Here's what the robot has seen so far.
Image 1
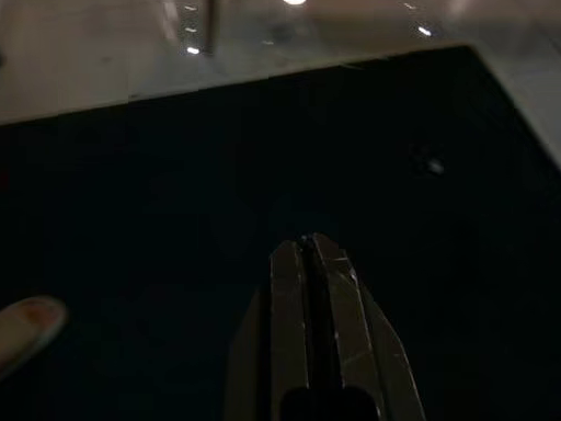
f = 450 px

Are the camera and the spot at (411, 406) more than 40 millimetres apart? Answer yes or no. yes
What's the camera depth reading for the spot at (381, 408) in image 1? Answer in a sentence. That's 66 millimetres.
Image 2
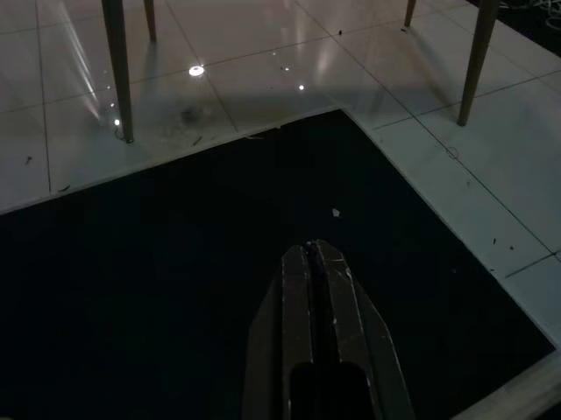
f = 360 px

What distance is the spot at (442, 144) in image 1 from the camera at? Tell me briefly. 920 millimetres from the camera.
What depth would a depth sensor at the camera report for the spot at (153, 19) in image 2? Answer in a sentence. The spot at (153, 19) in image 2 sits about 1284 millimetres away.
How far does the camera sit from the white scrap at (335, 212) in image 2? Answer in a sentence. Its depth is about 894 millimetres.
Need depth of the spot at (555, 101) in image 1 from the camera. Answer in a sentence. The spot at (555, 101) in image 1 sits about 972 millimetres away.
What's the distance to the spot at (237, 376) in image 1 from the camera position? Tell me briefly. Roughly 74 millimetres from the viewpoint.
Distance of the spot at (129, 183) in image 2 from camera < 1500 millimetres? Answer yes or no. yes
